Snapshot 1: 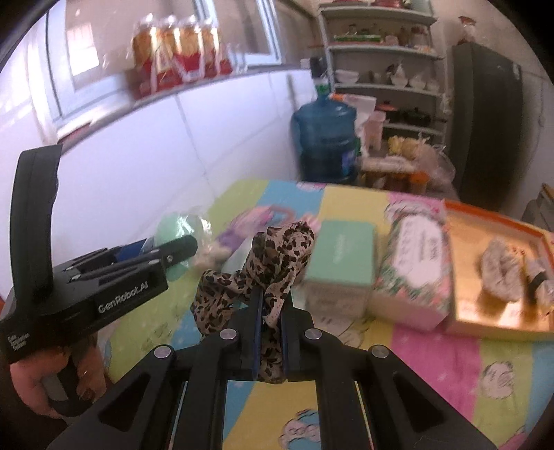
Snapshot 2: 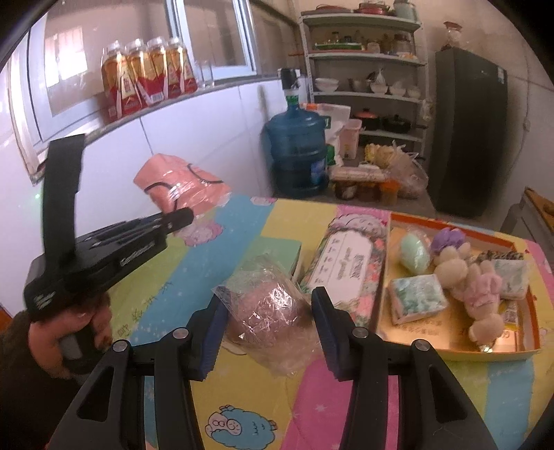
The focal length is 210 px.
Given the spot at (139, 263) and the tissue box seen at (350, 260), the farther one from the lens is the tissue box seen at (350, 260).
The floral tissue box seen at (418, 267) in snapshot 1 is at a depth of 179 mm.
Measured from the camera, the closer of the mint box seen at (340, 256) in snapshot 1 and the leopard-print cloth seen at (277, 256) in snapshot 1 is the leopard-print cloth.
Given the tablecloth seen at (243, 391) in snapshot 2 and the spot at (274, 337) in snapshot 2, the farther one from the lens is the tablecloth seen at (243, 391) in snapshot 2.
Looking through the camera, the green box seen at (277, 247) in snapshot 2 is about 258 mm away.
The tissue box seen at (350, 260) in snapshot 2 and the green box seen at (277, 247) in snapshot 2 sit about 87 mm from each other.
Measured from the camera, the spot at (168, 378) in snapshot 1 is 55 mm away.
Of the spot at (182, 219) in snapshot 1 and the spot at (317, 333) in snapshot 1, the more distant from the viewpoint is the spot at (182, 219) in snapshot 1.
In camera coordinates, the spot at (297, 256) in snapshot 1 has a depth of 113 mm.
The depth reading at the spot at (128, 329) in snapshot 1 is 259 mm.
